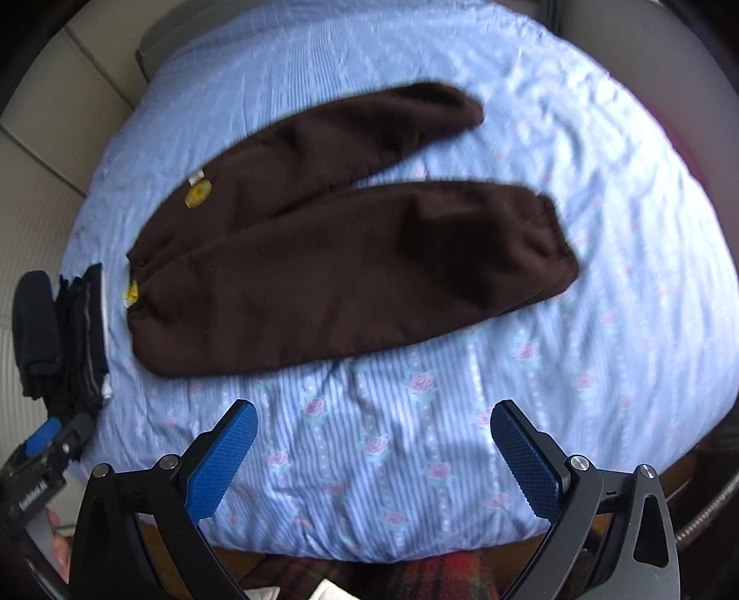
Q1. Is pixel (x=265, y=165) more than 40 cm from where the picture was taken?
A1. no

